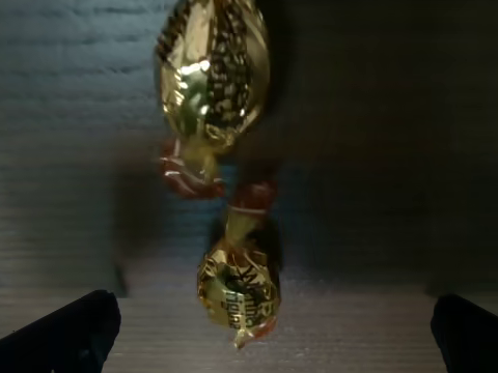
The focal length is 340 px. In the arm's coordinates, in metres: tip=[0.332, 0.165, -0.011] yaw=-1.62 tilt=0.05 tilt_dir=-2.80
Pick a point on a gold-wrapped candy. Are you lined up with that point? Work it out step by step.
Gold-wrapped candy: at (237, 280)
Going straight down, the gripper lands at: (279, 293)
Error right in the picture ~ -0.011 m
Error up in the picture ~ 0.014 m
Picture right, in the arm's axes = (cos(yaw), sin(yaw)) = (cos(-1.62), sin(-1.62)) = (-0.049, -0.999)
Picture up, in the arm's axes = (-sin(yaw), cos(yaw)) = (0.999, -0.049)
Move = error right * picture right + error up * picture up = -0.011 * (-0.049, -0.999) + 0.014 * (0.999, -0.049) = (0.015, 0.010) m
New position = tip + move = (0.332, 0.165) + (0.015, 0.010) = (0.347, 0.175) m
Length of the move = sqrt(0.015**2 + 0.010**2) = 0.018 m
Lined up (within 0.02 m)? 0.018 < 0.02, so yes
